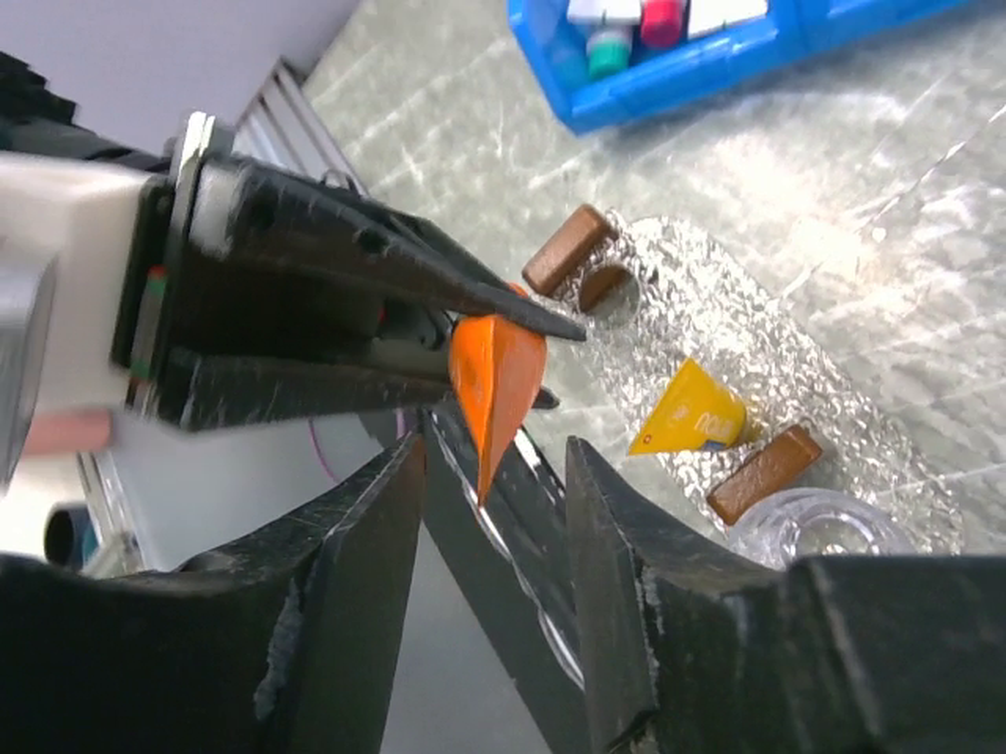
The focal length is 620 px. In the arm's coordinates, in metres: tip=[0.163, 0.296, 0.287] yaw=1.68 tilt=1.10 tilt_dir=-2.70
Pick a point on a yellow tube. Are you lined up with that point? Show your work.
Yellow tube: pixel (700, 415)
Where the gripper would land if it went straight down: (691, 452)
Offset right in the picture ≈ 0.006 m
Offset up in the picture ≈ 0.015 m
Picture right, in the arm's axes = (cos(yaw), sin(yaw)) = (cos(1.68), sin(1.68)) = (-0.109, 0.994)
Picture up, in the arm's axes = (-sin(yaw), cos(yaw)) = (-0.994, -0.109)
Move = offset right × picture right + offset up × picture up = 0.006 × (-0.109, 0.994) + 0.015 × (-0.994, -0.109) = (-0.016, 0.004) m
Goal = tip + move = (0.163, 0.296) + (-0.016, 0.004) = (0.147, 0.300) m
Length of the move = √((-0.016)² + 0.004²) = 0.016 m
Lined up (within 0.02 m)? 0.016 < 0.02, so yes
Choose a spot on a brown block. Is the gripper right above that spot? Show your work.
Brown block: pixel (788, 456)
Where the gripper would land if it went straight down: (691, 452)
Offset right in the picture ≈ 0.033 m
Offset up in the picture ≈ -0.002 m
Picture right, in the arm's axes = (cos(yaw), sin(yaw)) = (cos(1.68), sin(1.68)) = (-0.109, 0.994)
Picture up, in the arm's axes = (-sin(yaw), cos(yaw)) = (-0.994, -0.109)
Move = offset right × picture right + offset up × picture up = 0.033 × (-0.109, 0.994) + (-0.002) × (-0.994, -0.109) = (-0.002, 0.033) m
Goal = tip + move = (0.163, 0.296) + (-0.002, 0.033) = (0.161, 0.329) m
Length of the move = √((-0.002)² + 0.033²) = 0.033 m
Lined up (within 0.02 m)? 0.033 ≥ 0.02, so no
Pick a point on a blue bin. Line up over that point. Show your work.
Blue bin: pixel (797, 30)
Where the gripper would land if it went straight down: (691, 452)
Offset right in the picture ≈ 0.046 m
Offset up in the picture ≈ 0.230 m
Picture right, in the arm's axes = (cos(yaw), sin(yaw)) = (cos(1.68), sin(1.68)) = (-0.109, 0.994)
Picture up, in the arm's axes = (-sin(yaw), cos(yaw)) = (-0.994, -0.109)
Move = offset right × picture right + offset up × picture up = 0.046 × (-0.109, 0.994) + 0.230 × (-0.994, -0.109) = (-0.234, 0.021) m
Goal = tip + move = (0.163, 0.296) + (-0.234, 0.021) = (-0.071, 0.317) m
Length of the move = √((-0.234)² + 0.021²) = 0.235 m
Lined up before the move (within 0.02 m)? 0.235 ≥ 0.02, so no
